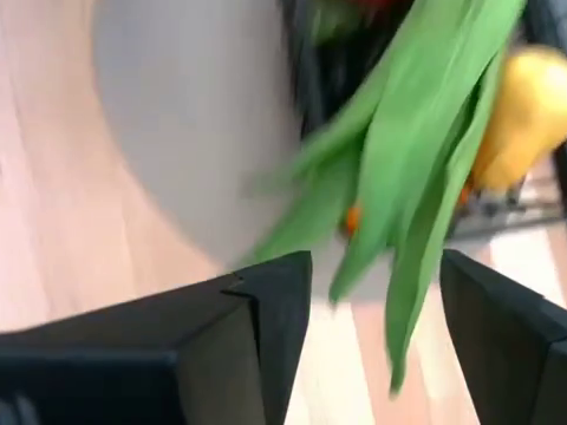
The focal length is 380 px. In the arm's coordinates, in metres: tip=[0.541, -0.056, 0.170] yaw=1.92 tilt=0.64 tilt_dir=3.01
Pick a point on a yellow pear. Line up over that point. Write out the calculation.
Yellow pear: pixel (529, 112)
Spot straight below the gripper: (265, 285)
Gap right in the picture ≈ 0.156 m
Gap up in the picture ≈ 0.112 m
Picture right, in the arm's axes = (cos(yaw), sin(yaw)) = (cos(1.92), sin(1.92)) = (-0.342, 0.940)
Picture up, in the arm's axes = (-sin(yaw), cos(yaw)) = (-0.940, -0.342)
Move = gap right × picture right + gap up × picture up = 0.156 × (-0.342, 0.940) + 0.112 × (-0.940, -0.342) = (-0.159, 0.108) m
Target = tip + move = (0.541, -0.056) + (-0.159, 0.108) = (0.382, 0.052) m
Distance to move = √((-0.159)² + 0.108²) = 0.192 m
Already lined up (within 0.02 m)? 0.192 ≥ 0.02, so no
